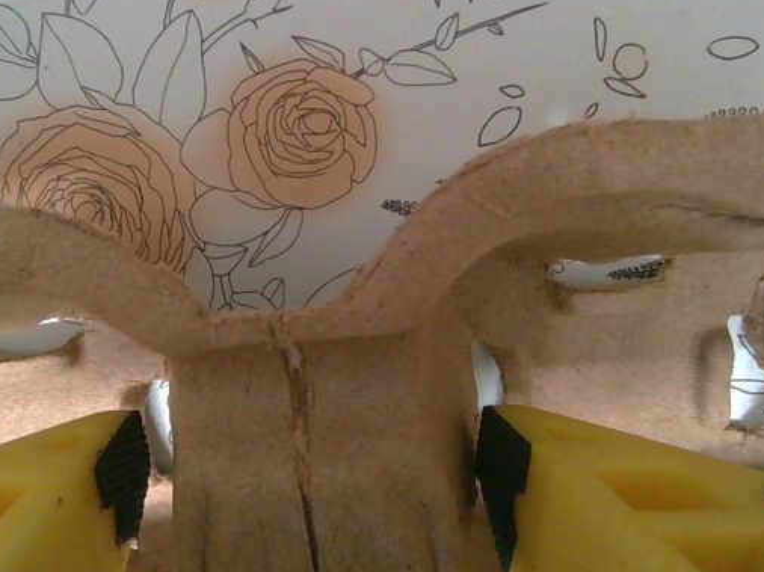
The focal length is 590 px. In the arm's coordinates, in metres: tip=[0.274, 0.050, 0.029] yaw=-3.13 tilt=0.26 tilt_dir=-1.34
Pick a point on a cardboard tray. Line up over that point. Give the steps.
Cardboard tray: at (332, 408)
Spot straight below the gripper: (313, 435)
Gap right in the image ≈ 0.003 m
Gap up in the image ≈ 0.011 m
Image right, in the arm's axes = (cos(yaw), sin(yaw)) = (cos(-3.13), sin(-3.13)) = (-1.000, -0.012)
Image up, in the arm's axes = (-sin(yaw), cos(yaw)) = (0.012, -1.000)
Move = gap right * image right + gap up * image up = 0.003 * (-1.000, -0.012) + 0.011 * (0.012, -1.000) = (-0.003, -0.011) m
Target = tip + move = (0.274, 0.050) + (-0.003, -0.011) = (0.271, 0.039) m
Distance to move = sqrt((-0.003)^2 + (-0.011)^2) = 0.011 m
Lined up already (within 0.02 m)? 0.011 < 0.02, so yes
